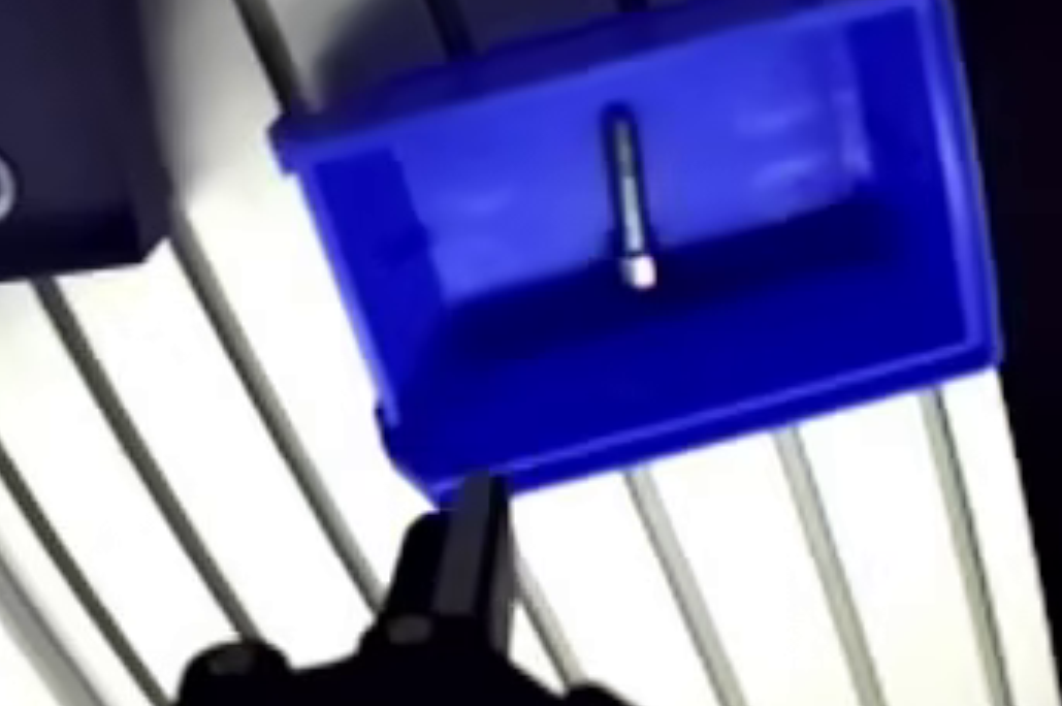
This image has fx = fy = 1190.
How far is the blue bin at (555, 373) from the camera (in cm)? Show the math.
Real size ≈ 17.0 cm
Opposite edges: (351, 312), (974, 149)
Size in pixels = √((974 - 351)² + (312 - 149)²) = 644 px
Depth = focal length × real size / size in pixels = 1190 × 17.0 / 644 = 31.4 cm
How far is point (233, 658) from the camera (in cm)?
11.7
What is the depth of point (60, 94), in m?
0.32
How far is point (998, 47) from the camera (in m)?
1.26
